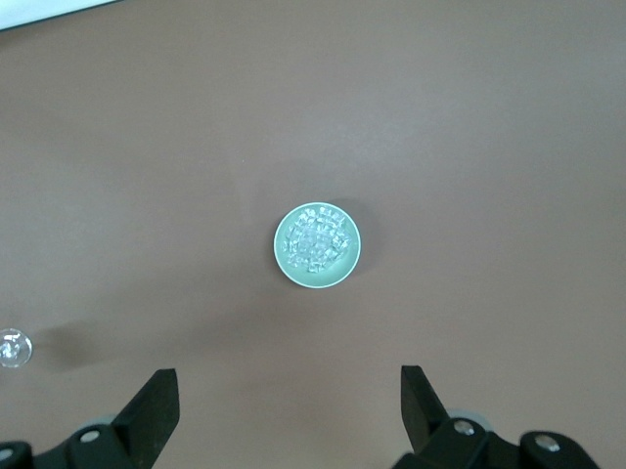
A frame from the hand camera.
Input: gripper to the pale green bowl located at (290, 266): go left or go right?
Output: Left
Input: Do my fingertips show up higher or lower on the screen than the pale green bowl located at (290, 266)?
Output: Lower
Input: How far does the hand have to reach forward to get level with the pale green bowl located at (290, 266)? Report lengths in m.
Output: 0.446 m
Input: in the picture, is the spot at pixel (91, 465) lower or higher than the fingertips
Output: Lower
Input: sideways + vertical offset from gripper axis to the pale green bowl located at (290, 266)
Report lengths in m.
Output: Left by 0.025 m, down by 0.041 m
